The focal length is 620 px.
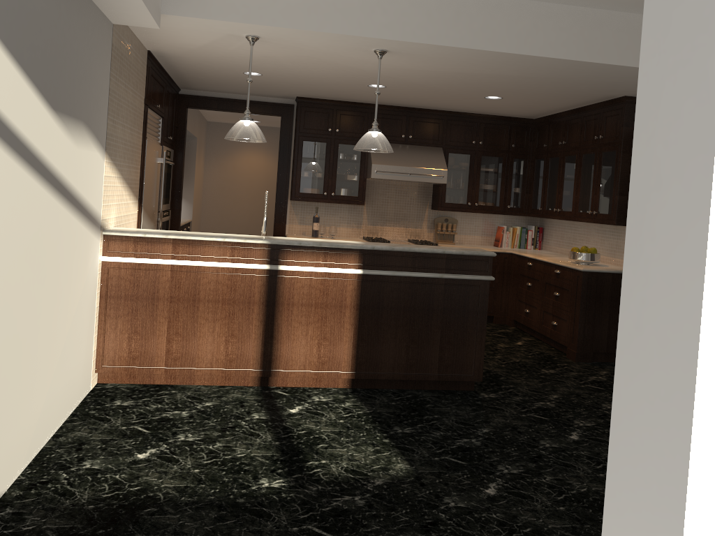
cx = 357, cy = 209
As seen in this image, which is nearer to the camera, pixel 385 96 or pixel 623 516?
pixel 623 516

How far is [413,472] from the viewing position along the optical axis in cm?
328

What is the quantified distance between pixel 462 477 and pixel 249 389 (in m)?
1.78

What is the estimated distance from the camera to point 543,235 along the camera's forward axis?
8.12 m

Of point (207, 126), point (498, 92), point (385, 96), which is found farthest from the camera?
point (207, 126)

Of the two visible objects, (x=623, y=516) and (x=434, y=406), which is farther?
(x=434, y=406)

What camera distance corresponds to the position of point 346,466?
10.8ft

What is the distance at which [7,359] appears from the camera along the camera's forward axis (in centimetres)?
271

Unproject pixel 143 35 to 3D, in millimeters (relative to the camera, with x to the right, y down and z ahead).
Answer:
(-1688, -1372, 4864)

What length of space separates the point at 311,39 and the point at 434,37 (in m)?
0.91

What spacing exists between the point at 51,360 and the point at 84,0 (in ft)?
6.57

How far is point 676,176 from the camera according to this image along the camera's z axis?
752mm

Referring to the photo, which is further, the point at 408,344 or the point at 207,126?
the point at 207,126

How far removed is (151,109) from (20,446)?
3.57 m

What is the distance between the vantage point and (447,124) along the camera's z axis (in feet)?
25.3

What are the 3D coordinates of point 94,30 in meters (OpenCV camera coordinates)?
(-1.59, -1.08, 3.72)

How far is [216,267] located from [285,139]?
3561mm

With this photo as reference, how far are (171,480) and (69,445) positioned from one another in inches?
28.1

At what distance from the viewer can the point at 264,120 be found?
10.2 metres

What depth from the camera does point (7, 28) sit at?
2.49 metres

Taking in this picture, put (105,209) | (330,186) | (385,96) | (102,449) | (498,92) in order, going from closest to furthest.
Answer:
(102,449) < (105,209) < (498,92) < (385,96) < (330,186)

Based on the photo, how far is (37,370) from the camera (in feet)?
10.2

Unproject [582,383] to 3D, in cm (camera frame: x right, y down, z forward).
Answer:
(190, 147, 521)
